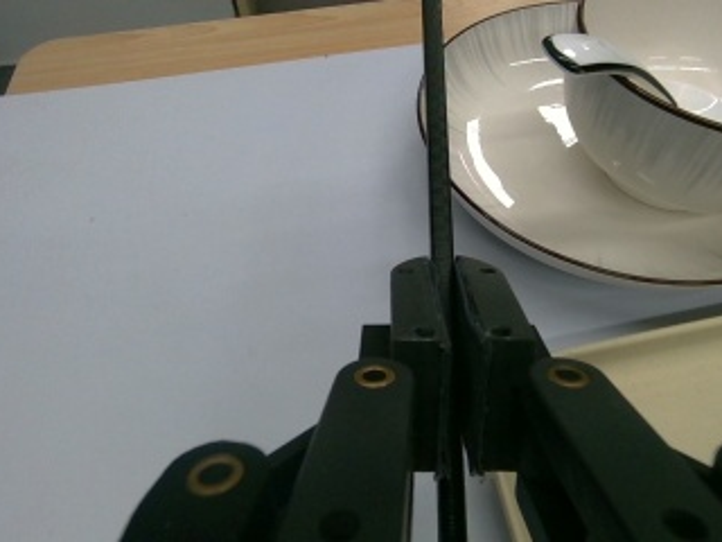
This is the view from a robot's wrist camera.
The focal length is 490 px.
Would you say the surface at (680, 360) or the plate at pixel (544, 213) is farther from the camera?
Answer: The more distant is the plate at pixel (544, 213).
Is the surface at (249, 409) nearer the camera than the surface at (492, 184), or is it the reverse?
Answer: The surface at (249, 409), I think.
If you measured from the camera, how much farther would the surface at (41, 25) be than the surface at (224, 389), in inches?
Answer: Roughly 38.1 inches farther from the camera.
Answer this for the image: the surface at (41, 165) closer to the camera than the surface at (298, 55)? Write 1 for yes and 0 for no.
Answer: 1
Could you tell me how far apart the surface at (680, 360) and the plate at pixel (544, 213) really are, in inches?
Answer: Somewhere around 3.1 inches.
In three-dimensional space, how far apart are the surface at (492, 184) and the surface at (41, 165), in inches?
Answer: roughly 8.7 inches
